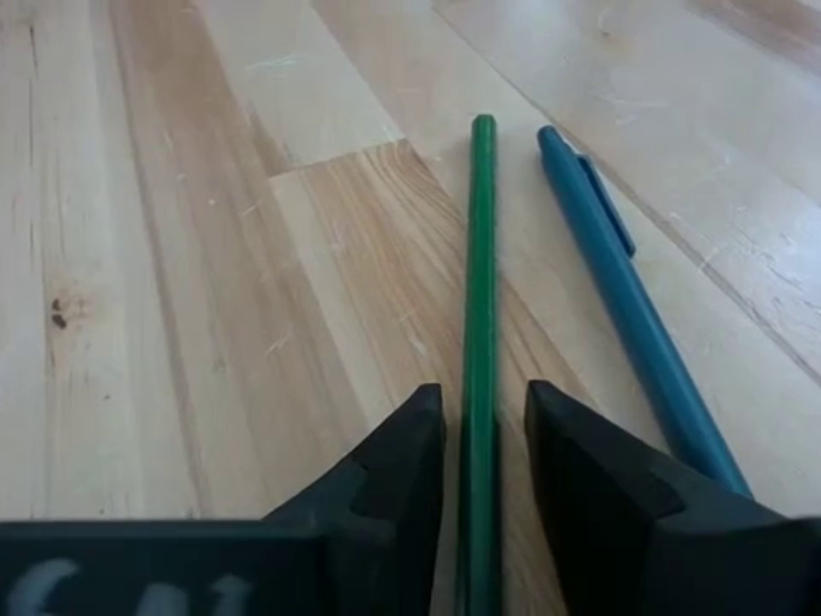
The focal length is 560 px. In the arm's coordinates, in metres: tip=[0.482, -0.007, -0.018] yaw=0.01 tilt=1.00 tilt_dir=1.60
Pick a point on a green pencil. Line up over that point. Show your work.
Green pencil: pixel (479, 293)
Going straight down, the gripper lands at: (480, 410)
Error right in the picture ≈ 0.000 m
Error up in the picture ≈ 0.013 m
Picture right, in the arm's axes = (cos(yaw), sin(yaw)) = (cos(0.01), sin(0.01)) = (1.000, 0.010)
Picture up, in the arm's axes = (-sin(yaw), cos(yaw)) = (-0.010, 1.000)
Move = error right * picture right + error up * picture up = 0.000 * (1.000, 0.010) + 0.013 * (-0.010, 1.000) = (0.000, 0.013) m
New position = tip + move = (0.482, -0.007) + (0.000, 0.013) = (0.482, 0.006) m
Length of the move = sqrt(0.000^2 + 0.013^2) = 0.013 m
Already lined up (within 0.02 m)? 0.013 < 0.02, so yes
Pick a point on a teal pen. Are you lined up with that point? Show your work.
Teal pen: pixel (626, 293)
Going straight down, the gripper lands at: (480, 410)
Error right in the picture ≈ 0.026 m
Error up in the picture ≈ 0.012 m
Picture right, in the arm's axes = (cos(yaw), sin(yaw)) = (cos(0.01), sin(0.01)) = (1.000, 0.010)
Picture up, in the arm's axes = (-sin(yaw), cos(yaw)) = (-0.010, 1.000)
Move = error right * picture right + error up * picture up = 0.026 * (1.000, 0.010) + 0.012 * (-0.010, 1.000) = (0.026, 0.012) m
New position = tip + move = (0.482, -0.007) + (0.026, 0.012) = (0.508, 0.005) m
Length of the move = sqrt(0.026^2 + 0.012^2) = 0.029 m
Lined up (within 0.02 m)? 0.029 >= 0.02, so no
